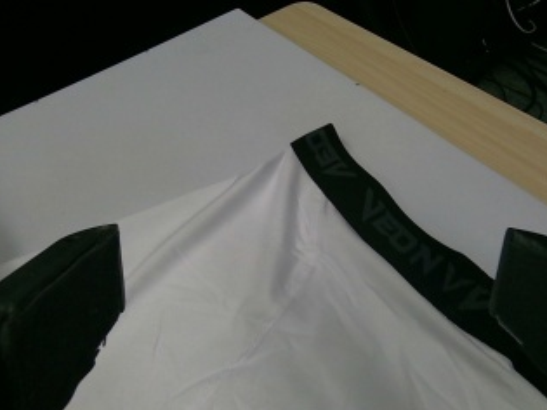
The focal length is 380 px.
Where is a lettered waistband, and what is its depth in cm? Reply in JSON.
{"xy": [386, 226], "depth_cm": 24.8}
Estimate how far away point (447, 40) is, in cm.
121.3
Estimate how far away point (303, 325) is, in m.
0.217
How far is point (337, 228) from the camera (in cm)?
25.2
